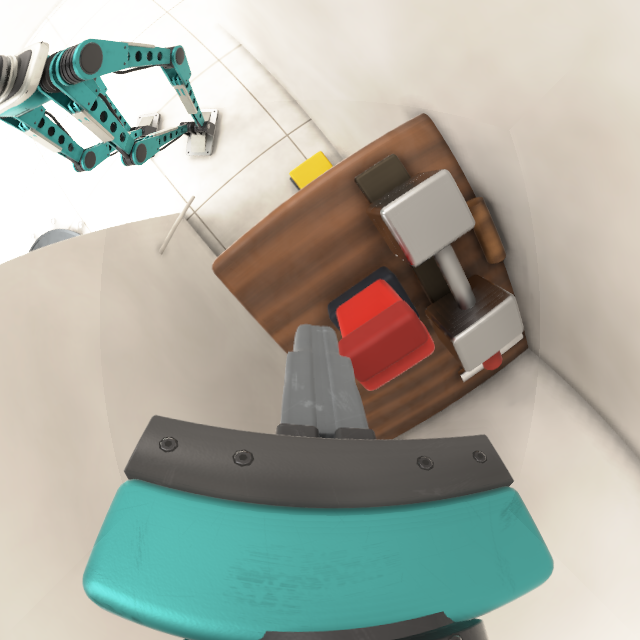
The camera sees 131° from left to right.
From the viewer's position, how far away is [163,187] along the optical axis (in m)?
0.991

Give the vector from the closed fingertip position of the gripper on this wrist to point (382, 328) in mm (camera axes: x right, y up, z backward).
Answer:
(50, 9, -52)

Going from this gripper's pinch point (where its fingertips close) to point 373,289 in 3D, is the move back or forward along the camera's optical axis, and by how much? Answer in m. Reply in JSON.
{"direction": "forward", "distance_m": 0.159}

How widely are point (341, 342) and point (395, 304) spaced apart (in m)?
0.053

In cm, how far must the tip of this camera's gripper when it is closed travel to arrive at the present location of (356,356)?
6.4

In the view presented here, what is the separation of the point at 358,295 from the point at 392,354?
12.9 centimetres

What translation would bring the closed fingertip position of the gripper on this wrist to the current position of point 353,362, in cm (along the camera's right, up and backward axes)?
(2.9, -1.7, -5.7)

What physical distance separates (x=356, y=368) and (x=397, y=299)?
89 mm

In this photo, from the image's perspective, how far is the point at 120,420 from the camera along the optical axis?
371 mm

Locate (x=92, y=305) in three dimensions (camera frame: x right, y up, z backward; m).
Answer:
(-0.460, 0.029, -0.436)

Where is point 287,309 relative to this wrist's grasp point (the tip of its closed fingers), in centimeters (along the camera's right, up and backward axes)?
(-4.5, 3.1, -27.0)

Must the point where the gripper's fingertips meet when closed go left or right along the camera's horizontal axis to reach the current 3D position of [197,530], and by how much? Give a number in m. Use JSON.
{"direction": "left", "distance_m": 0.018}

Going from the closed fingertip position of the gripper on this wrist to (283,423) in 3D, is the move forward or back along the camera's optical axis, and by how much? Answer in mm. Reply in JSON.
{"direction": "back", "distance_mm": 75}

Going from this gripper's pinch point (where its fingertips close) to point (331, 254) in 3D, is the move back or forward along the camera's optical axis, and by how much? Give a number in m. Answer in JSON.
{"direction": "forward", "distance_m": 0.238}

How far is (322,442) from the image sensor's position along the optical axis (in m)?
0.063

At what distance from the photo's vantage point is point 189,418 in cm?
52.1

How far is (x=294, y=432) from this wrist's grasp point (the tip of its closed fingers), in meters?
0.080

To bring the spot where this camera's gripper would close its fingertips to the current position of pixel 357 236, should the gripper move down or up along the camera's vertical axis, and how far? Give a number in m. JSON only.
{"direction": "up", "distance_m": 0.133}

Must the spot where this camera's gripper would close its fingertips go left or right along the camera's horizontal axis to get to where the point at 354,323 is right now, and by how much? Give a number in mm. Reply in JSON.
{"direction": "right", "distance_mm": 38}

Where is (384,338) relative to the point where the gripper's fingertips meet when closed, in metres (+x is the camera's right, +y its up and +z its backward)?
(0.051, 0.002, -0.050)
